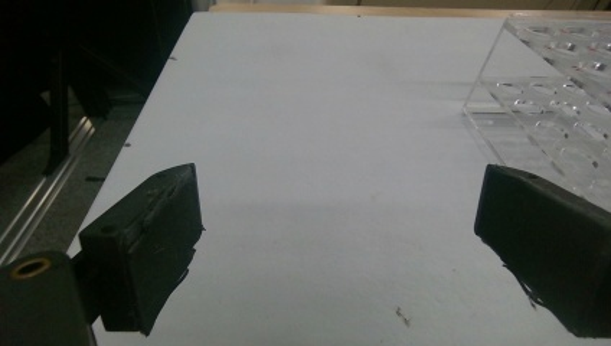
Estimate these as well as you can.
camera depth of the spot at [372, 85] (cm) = 27
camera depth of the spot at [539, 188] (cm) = 8
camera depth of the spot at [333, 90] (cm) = 26
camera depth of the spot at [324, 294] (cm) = 14
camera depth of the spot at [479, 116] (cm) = 25
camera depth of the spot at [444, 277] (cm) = 15
